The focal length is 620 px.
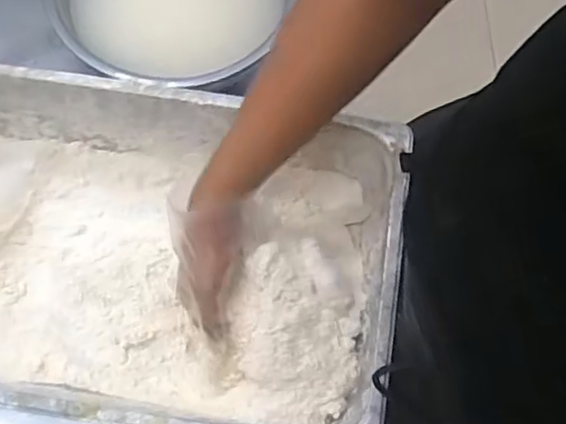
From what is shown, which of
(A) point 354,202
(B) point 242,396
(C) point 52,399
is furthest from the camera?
(A) point 354,202

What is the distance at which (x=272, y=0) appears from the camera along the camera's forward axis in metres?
0.85

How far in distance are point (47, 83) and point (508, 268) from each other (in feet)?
1.53

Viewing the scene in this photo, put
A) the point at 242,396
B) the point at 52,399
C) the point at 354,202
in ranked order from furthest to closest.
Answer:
the point at 354,202 > the point at 242,396 > the point at 52,399

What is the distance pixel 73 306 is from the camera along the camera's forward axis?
0.68 metres

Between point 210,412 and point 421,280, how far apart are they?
0.24m

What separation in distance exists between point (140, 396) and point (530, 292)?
1.296 feet

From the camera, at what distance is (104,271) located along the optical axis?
0.69 meters

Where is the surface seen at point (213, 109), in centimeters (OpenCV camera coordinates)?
(-7.0, -10.0, 62.6)

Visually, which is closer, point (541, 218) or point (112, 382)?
point (541, 218)

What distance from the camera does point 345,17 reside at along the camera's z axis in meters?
0.49

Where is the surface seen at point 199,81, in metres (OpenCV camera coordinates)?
(-0.090, -0.136, 0.671)

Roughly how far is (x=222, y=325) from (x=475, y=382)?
235 mm

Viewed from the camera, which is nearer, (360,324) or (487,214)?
(487,214)

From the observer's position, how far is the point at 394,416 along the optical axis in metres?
0.53

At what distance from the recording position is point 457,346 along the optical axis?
543mm

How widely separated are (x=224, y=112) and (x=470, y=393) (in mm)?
351

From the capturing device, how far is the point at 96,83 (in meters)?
0.62

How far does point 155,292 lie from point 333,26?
0.35m

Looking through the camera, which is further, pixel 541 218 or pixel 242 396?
pixel 242 396

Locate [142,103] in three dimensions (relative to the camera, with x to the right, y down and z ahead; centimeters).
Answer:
(-14.2, -10.7, 63.1)

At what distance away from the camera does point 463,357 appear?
0.54 metres

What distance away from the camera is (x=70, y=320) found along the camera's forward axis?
668 millimetres
